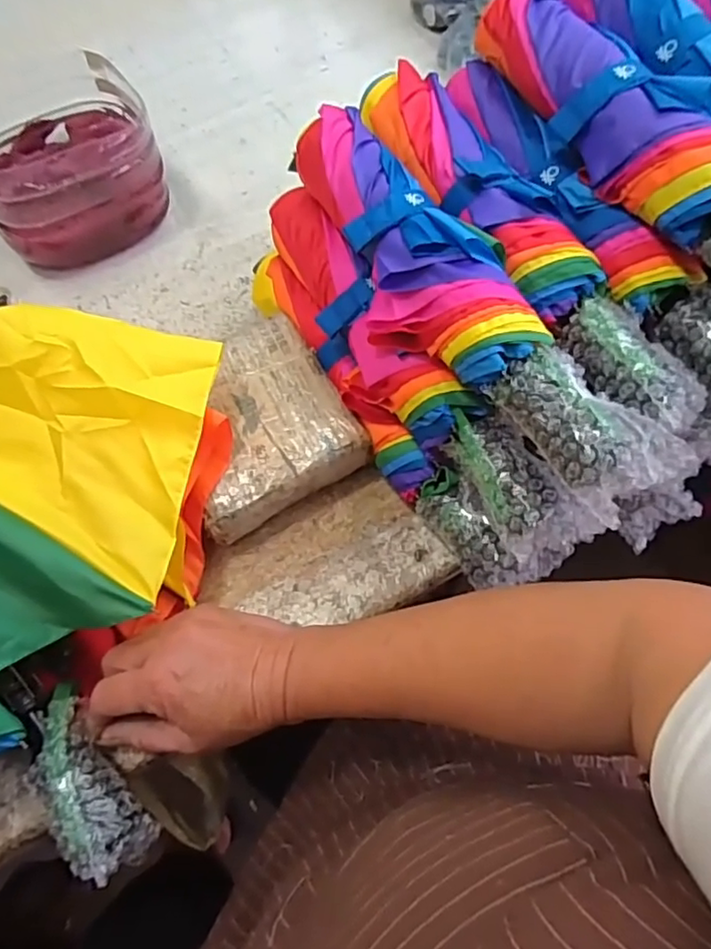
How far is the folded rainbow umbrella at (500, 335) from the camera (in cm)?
34.8
